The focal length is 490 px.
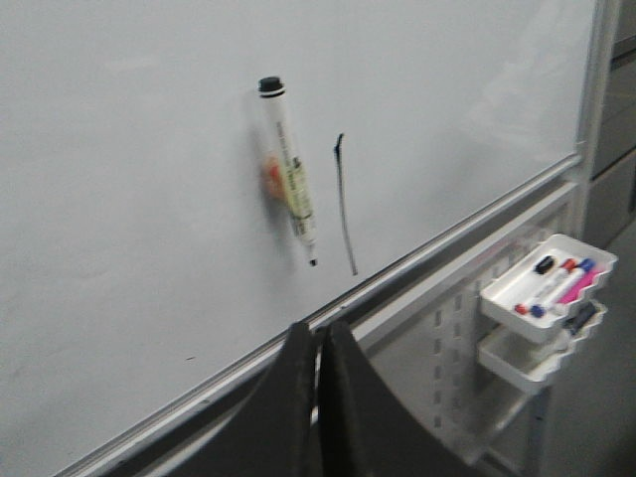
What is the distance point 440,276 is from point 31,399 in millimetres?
380

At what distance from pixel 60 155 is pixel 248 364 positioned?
0.656 feet

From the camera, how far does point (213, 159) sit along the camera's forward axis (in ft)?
0.951

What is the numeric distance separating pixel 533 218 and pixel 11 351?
571 millimetres

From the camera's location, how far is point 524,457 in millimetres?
1017

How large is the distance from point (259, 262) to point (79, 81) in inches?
6.33

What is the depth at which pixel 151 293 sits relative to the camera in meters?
0.289

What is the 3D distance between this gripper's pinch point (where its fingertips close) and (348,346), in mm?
21

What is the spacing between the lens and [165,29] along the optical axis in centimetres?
24.8

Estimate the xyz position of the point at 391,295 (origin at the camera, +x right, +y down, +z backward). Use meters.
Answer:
(0.070, 0.074, -0.472)

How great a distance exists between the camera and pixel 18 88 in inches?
8.45

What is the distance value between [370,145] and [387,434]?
32.1 cm

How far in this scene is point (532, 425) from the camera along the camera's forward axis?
95.5cm

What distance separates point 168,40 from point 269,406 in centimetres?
22.3

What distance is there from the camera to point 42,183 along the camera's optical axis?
0.232 m

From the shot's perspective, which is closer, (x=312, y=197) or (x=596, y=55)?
(x=312, y=197)

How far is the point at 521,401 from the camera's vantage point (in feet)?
2.724

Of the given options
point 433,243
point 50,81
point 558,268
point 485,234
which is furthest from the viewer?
point 558,268

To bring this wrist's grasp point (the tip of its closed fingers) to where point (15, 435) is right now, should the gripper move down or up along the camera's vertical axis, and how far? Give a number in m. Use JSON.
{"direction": "down", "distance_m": 0.082}

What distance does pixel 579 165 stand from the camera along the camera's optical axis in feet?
2.193

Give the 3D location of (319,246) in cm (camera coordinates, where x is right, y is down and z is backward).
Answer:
(0.1, 2.2, -37.6)

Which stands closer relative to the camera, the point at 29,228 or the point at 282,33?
the point at 29,228

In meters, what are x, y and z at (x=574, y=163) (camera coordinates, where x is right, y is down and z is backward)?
(0.336, -0.073, -0.649)

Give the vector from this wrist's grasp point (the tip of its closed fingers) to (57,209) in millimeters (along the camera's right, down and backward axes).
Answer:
(-127, -38, -124)

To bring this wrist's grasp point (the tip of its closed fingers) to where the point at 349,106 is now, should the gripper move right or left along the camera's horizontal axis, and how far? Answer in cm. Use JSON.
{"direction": "right", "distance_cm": 2.2}

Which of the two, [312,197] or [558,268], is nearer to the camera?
[312,197]

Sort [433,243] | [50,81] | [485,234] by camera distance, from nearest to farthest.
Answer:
[50,81] < [433,243] < [485,234]
